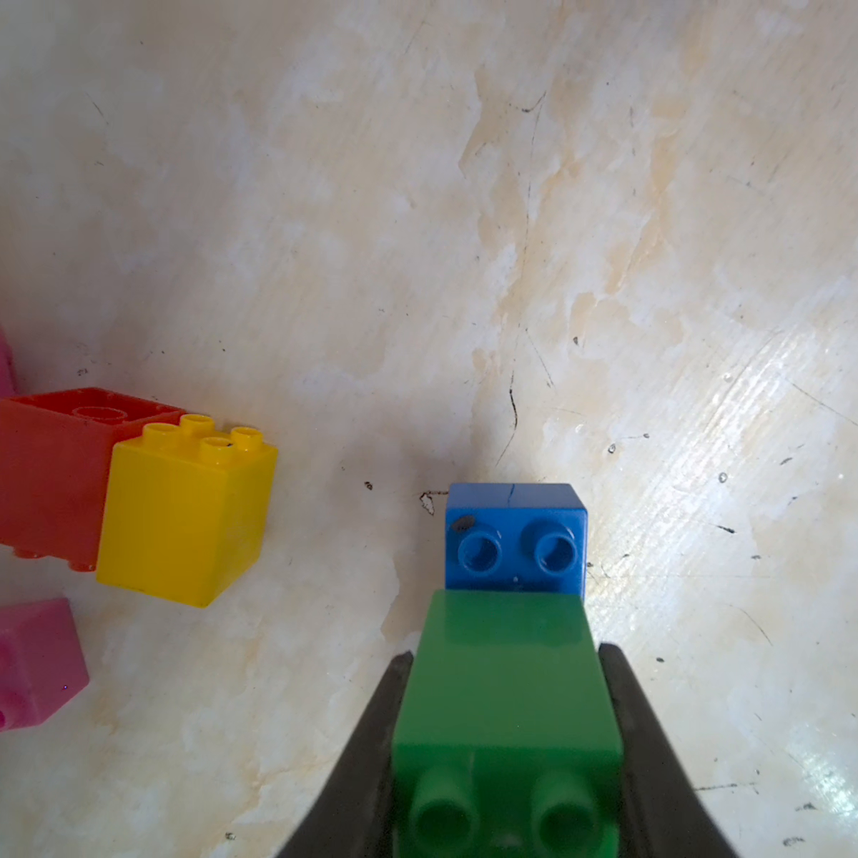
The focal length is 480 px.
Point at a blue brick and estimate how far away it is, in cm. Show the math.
Position in the image: (515, 525)
Edge pixels: (446, 533), (586, 540)
Size in the image = √((586 − 446)² + (540 − 533)²) = 140 px
True size ≈ 3.0 cm
Distance from the camera = focal length × true size ÷ size in the image = 480 × 3.0 ÷ 140 = 10.3 cm
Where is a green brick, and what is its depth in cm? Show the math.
Position in the image: (506, 758)
Edge pixels: (397, 724), (616, 724)
Size in the image = 616 − 397 = 219 px
True size ≈ 3.2 cm
Distance from the camera = focal length × true size ÷ size in the image = 480 × 3.2 ÷ 219 = 7.0 cm
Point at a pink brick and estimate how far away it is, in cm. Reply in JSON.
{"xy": [1, 668], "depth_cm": 14.5}
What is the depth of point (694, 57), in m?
0.143
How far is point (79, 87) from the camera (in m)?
0.142
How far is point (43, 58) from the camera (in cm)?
14.1
